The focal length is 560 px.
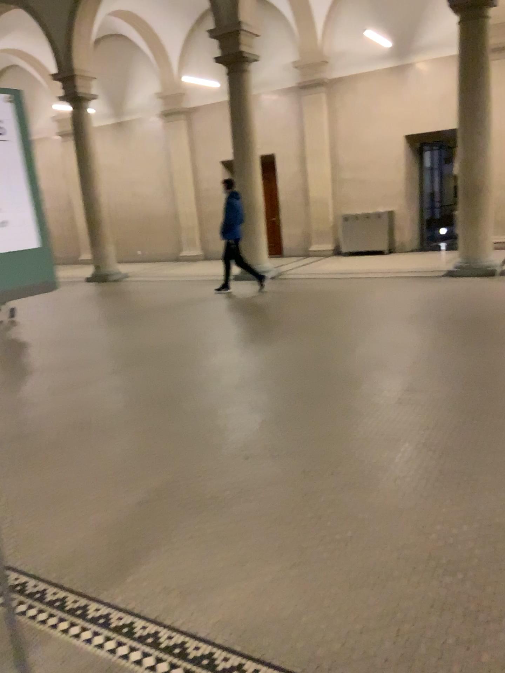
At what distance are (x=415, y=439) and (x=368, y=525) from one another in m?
1.01

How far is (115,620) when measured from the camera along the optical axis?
2.20m

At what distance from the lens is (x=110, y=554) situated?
8.57 feet

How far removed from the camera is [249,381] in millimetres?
4855

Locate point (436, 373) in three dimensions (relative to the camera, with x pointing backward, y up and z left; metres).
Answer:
(-4.62, -0.36, -1.52)

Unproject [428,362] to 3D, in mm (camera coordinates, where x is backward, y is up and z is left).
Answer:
(-4895, -293, -1543)

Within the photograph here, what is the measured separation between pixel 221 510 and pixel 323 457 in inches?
30.7

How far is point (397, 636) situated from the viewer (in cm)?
200

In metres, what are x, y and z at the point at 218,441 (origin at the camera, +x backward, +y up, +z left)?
(-3.75, -0.75, 0.22)

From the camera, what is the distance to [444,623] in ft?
6.71

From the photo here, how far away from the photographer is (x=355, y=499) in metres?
2.90

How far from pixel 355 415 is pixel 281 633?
2.08 meters

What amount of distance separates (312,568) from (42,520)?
1482 millimetres

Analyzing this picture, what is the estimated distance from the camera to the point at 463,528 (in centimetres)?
257

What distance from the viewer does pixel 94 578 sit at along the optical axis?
2.46 m

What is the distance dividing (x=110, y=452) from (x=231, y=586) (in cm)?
167

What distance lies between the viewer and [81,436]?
13.3 feet
